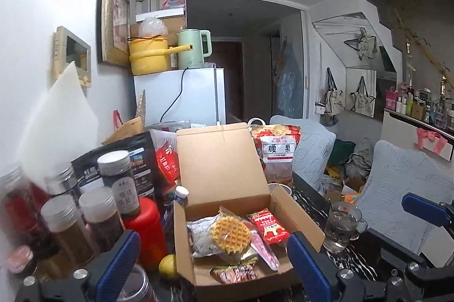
(1) is the waffle too wide for a gripper opening of 140 mm? Write 1 for yes and 0 for no.
Solution: 0
(2) To get to the red sachet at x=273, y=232 in this view, which way must the brown cardboard box at x=175, y=24 slide, left or right?
Solution: Right.
(3) Does sliding the brown cardboard box at x=175, y=24 across to the red sachet bring it closer to the camera or take it farther from the camera?
Solution: Closer.
(4) If the gripper picked up the waffle, would it bring it closer to the camera or farther from the camera to place it at the brown cardboard box at x=175, y=24?
Solution: Farther.
(5) Using the brown cardboard box at x=175, y=24 as the anchor, which vertical direction in the image is the red sachet? Answer up or down.
Solution: Down.
(6) To reach the brown cardboard box at x=175, y=24 in this image, which way should the waffle go vertically?
Solution: Up.
